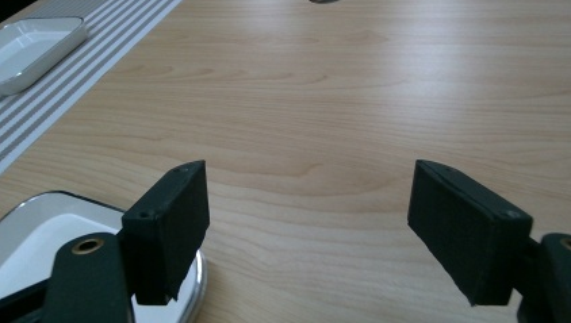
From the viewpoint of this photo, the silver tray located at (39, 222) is 19.7 cm away.
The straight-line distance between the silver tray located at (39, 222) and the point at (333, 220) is 19.6 cm.
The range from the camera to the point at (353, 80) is 25.2 cm.
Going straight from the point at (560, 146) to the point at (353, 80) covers 14.5 cm.
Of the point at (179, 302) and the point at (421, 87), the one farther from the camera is the point at (421, 87).
